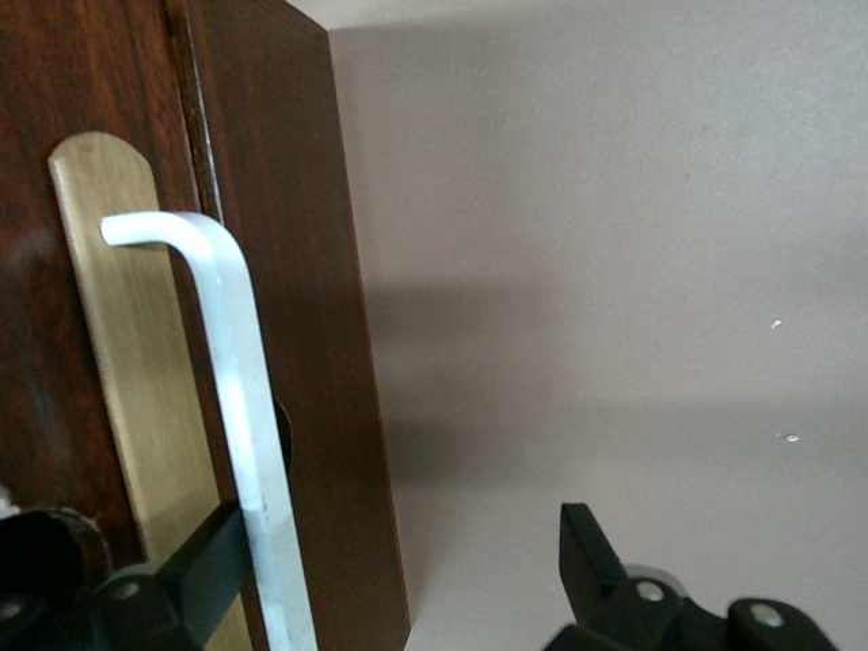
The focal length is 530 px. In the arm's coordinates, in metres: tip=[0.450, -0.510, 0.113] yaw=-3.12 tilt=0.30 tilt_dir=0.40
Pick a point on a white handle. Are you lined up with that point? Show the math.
White handle: at (212, 254)
Going straight down, the gripper lands at: (481, 404)
Offset right in the picture ≈ -0.035 m
Offset up in the picture ≈ 0.088 m
Picture right, in the arm's axes = (cos(yaw), sin(yaw)) = (cos(-3.12), sin(-3.12)) = (-1.000, -0.022)
Picture up, in the arm's axes = (-sin(yaw), cos(yaw)) = (0.022, -1.000)
Move = offset right × picture right + offset up × picture up = -0.035 × (-1.000, -0.022) + 0.088 × (0.022, -1.000) = (0.037, -0.087) m
New position = tip + move = (0.450, -0.510) + (0.037, -0.087) = (0.487, -0.597) m
Length of the move = √(0.037² + (-0.087)²) = 0.095 m
Lined up (within 0.02 m)? 0.095 ≥ 0.02, so no
